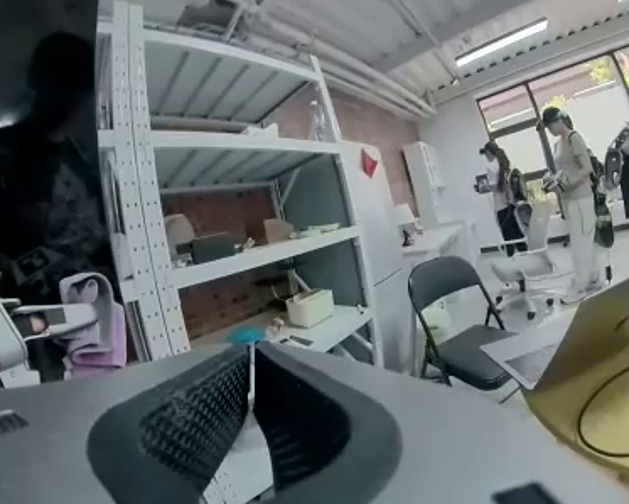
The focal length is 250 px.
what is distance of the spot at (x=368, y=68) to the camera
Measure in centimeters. Approximately 240.5 centimeters
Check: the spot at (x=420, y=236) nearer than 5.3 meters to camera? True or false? True
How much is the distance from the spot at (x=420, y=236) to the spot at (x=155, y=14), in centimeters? Approximately 293.2 centimeters
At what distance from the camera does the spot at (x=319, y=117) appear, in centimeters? Approximately 126.0 centimeters
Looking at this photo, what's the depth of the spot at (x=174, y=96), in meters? Approximately 1.031 meters
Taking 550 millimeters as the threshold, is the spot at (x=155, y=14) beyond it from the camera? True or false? True
